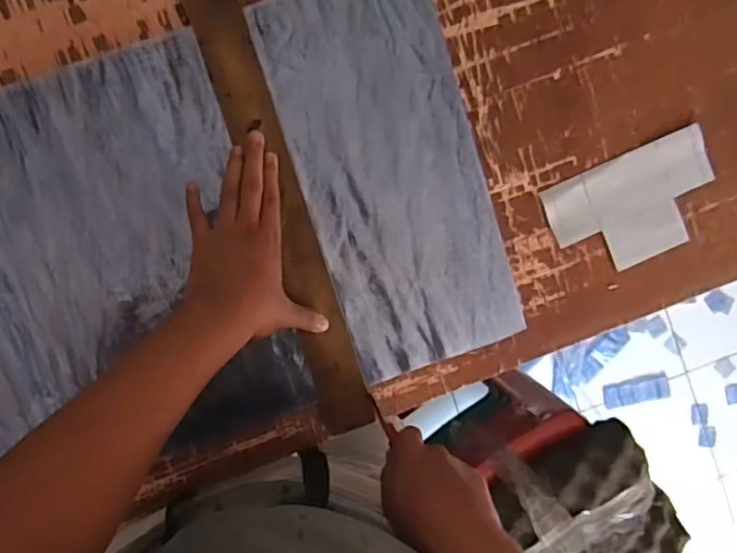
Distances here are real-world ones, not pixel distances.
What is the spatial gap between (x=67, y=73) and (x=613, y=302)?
57.5cm

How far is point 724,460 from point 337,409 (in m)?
1.553

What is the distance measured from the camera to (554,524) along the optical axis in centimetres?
93.0

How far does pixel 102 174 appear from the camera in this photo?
1.640ft

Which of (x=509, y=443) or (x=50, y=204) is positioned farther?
(x=509, y=443)

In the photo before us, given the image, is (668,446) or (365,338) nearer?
(365,338)

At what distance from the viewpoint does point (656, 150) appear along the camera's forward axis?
2.006 ft

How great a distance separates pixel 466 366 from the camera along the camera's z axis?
0.598 m

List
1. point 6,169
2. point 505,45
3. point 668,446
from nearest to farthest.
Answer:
point 6,169
point 505,45
point 668,446

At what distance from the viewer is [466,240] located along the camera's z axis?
0.578m

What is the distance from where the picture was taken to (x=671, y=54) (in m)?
0.607

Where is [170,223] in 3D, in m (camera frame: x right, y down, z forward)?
(-0.189, -0.050, 0.520)

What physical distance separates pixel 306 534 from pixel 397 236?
11.37 inches

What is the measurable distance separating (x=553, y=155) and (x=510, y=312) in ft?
0.527

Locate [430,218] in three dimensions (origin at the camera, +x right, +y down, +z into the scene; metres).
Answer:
(0.056, -0.056, 0.567)

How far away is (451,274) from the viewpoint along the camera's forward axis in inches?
22.80

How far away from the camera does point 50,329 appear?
19.80 inches

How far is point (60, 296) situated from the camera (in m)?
0.503

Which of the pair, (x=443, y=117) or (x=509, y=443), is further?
(x=509, y=443)

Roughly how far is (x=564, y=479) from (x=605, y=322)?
0.420 metres

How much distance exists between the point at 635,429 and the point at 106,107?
1.605 metres

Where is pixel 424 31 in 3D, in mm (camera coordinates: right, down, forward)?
(48, -229, 548)

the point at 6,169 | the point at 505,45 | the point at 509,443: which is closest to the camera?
the point at 6,169
